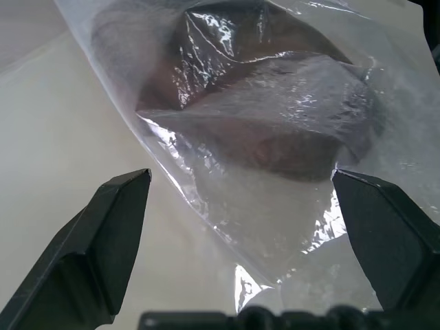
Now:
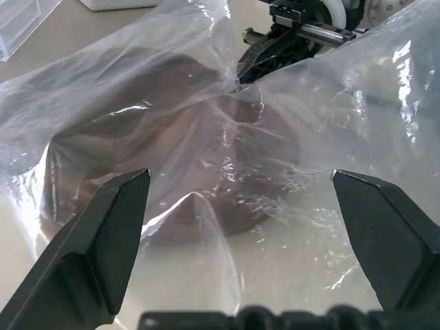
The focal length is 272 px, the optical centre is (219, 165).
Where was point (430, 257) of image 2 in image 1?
on the gripper
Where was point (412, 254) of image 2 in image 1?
on the gripper
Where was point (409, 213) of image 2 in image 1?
on the gripper
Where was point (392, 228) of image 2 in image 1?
on the gripper
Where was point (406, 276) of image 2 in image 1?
on the gripper
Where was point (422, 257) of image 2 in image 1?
on the gripper
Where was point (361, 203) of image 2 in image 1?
on the gripper
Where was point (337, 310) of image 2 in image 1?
on the gripper
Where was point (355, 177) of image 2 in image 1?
on the gripper
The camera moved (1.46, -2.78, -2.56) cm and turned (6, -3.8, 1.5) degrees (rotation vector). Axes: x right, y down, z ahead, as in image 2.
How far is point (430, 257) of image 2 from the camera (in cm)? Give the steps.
Same point in image 1: it moves with the camera, so can't triangulate
Depth ≈ 5.8 cm
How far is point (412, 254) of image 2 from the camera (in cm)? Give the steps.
Same point in image 1: it moves with the camera, so can't triangulate
Depth ≈ 6.3 cm
